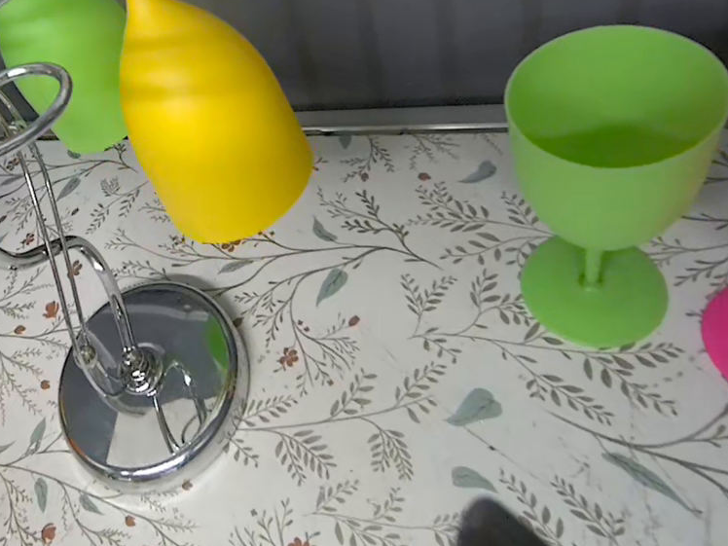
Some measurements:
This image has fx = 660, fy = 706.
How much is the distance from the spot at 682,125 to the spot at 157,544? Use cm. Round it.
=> 37 cm
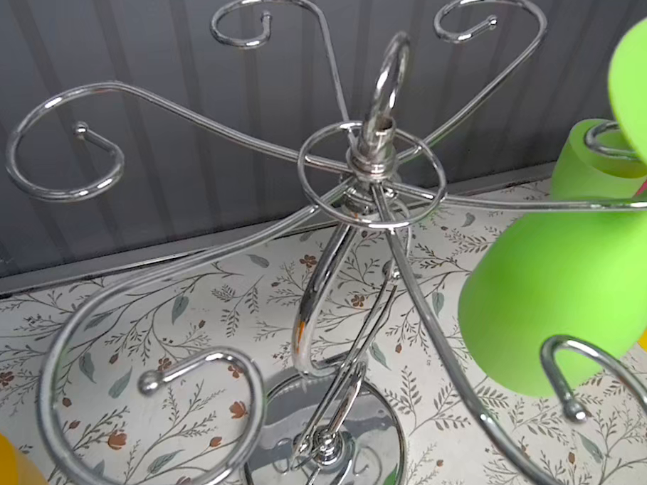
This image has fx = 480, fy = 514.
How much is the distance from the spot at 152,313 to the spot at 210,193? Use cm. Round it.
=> 14 cm
